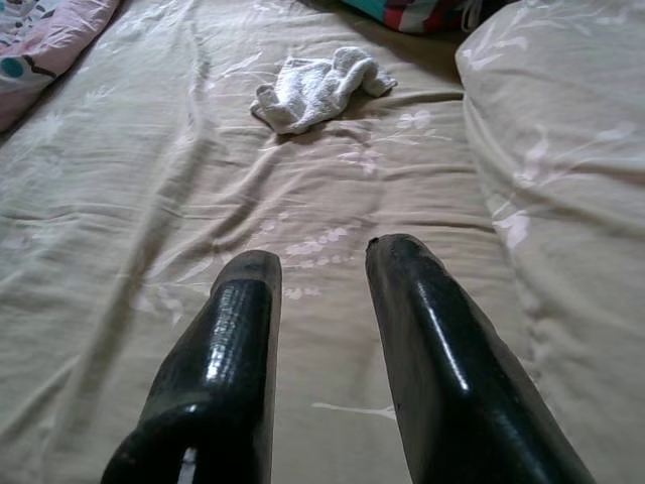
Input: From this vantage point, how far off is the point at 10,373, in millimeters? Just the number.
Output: 346
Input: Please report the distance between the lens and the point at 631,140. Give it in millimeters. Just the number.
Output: 266
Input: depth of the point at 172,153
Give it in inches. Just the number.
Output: 19.8
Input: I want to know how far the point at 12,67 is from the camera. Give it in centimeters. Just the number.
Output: 59.4
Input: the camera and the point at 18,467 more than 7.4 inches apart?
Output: yes
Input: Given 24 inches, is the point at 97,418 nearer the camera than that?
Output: yes
